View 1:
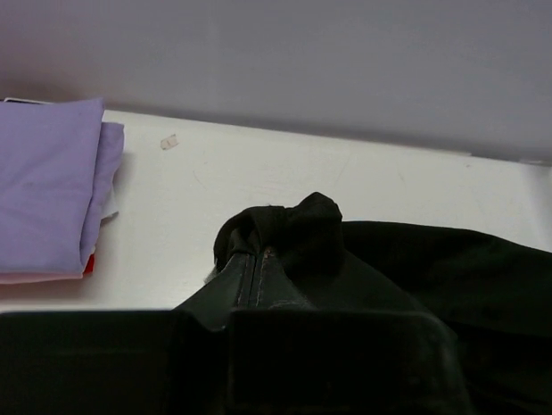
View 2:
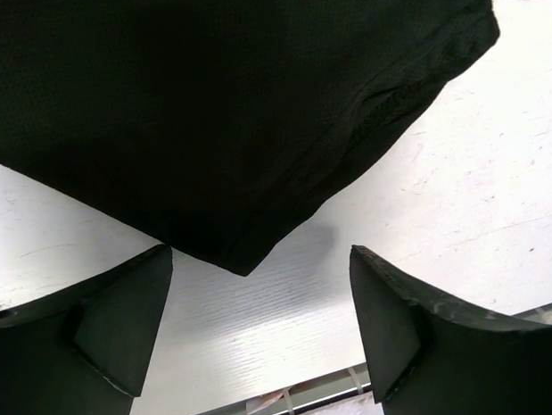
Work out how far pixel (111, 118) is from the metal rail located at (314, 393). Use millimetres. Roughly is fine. 226
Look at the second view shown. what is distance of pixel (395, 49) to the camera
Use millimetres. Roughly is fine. 121
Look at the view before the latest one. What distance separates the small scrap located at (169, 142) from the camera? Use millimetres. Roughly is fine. 549
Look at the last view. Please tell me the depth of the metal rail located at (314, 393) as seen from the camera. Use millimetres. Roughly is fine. 248
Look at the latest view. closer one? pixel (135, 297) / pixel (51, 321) pixel (51, 321)
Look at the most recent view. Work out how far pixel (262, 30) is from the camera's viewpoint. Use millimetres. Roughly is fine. 110
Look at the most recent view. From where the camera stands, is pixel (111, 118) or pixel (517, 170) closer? pixel (111, 118)
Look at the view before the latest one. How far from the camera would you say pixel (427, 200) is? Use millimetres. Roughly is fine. 562
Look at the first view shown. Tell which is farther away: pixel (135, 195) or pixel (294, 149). pixel (294, 149)
